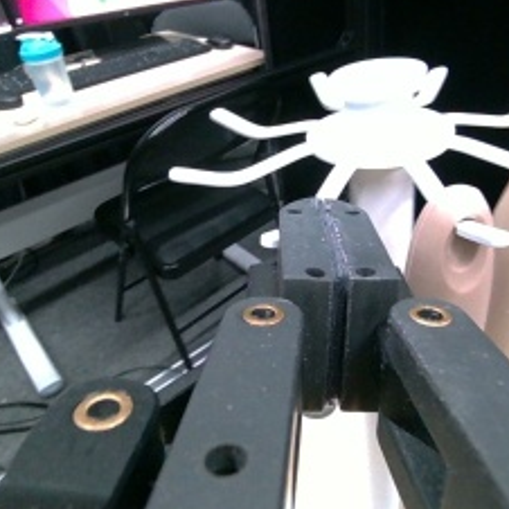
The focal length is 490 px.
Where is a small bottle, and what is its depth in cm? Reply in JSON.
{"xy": [41, 50], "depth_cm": 111.7}
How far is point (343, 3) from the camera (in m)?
1.37
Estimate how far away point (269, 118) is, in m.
1.28
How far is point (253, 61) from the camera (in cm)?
137.2
